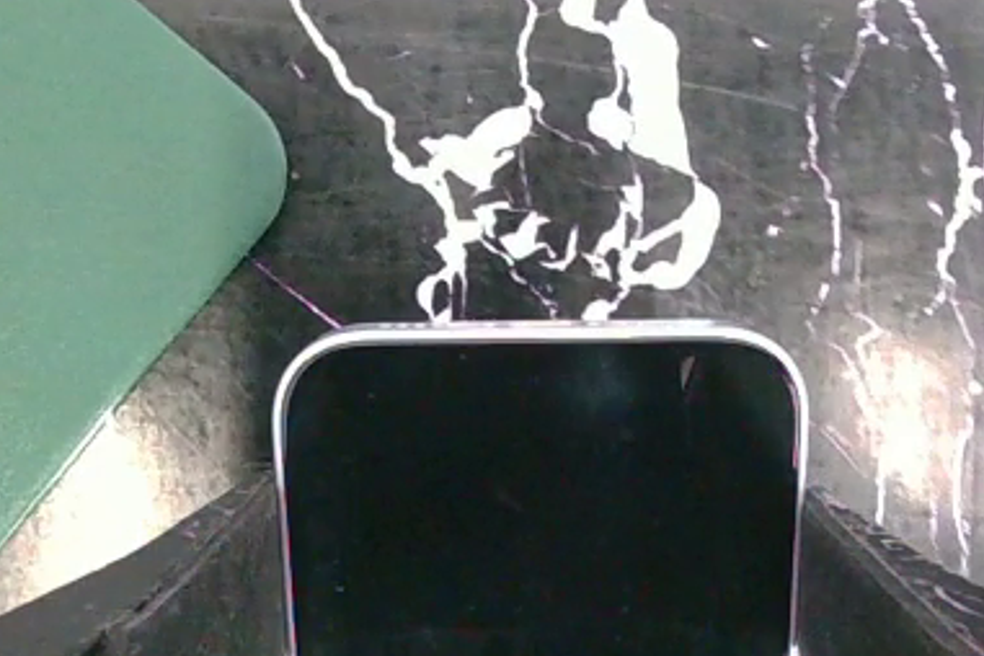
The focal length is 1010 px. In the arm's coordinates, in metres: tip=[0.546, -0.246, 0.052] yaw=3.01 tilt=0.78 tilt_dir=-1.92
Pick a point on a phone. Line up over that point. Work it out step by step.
Phone: at (541, 515)
Going straight down, the gripper lands at: (551, 493)
Error right in the image ~ -0.002 m
Error up in the image ~ -0.001 m
Image right, in the arm's axes = (cos(yaw), sin(yaw)) = (cos(3.01), sin(3.01)) = (-0.991, 0.131)
Image up, in the arm's axes = (-sin(yaw), cos(yaw)) = (-0.131, -0.991)
Move = error right * image right + error up * image up = -0.002 * (-0.991, 0.131) + (-0.001) * (-0.131, -0.991) = (0.002, 0.001) m
Goal = tip + move = (0.546, -0.246) + (0.002, 0.001) = (0.548, -0.245) m
Length of the move = sqrt(0.002**2 + 0.001**2) = 0.002 m
Lined up to begin with (within 0.02 m)? 0.002 < 0.02, so yes
